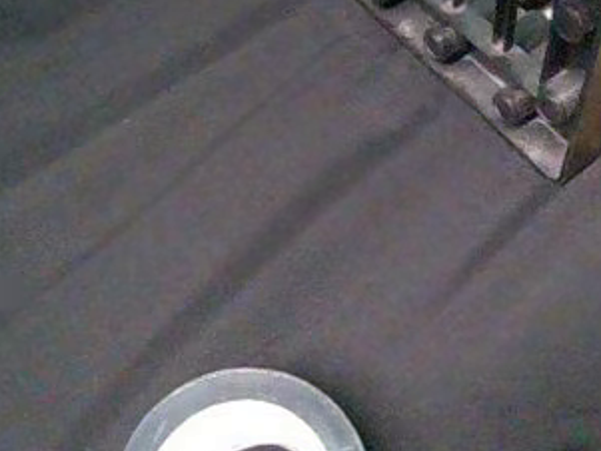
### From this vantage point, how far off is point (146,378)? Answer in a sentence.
Relative to the camera, point (146,378) sits at a depth of 21.4 cm.

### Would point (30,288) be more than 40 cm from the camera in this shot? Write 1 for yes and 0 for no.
0

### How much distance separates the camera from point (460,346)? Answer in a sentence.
From where the picture was taken, point (460,346) is about 20.1 cm away.

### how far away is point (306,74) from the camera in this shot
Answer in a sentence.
In camera coordinates, point (306,74) has a depth of 25.7 cm.

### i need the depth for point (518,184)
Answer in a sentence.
In camera coordinates, point (518,184) has a depth of 22.2 cm.

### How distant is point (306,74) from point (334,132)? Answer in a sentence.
Measured in 3D, the distance from point (334,132) to point (306,74) is 2.6 cm.

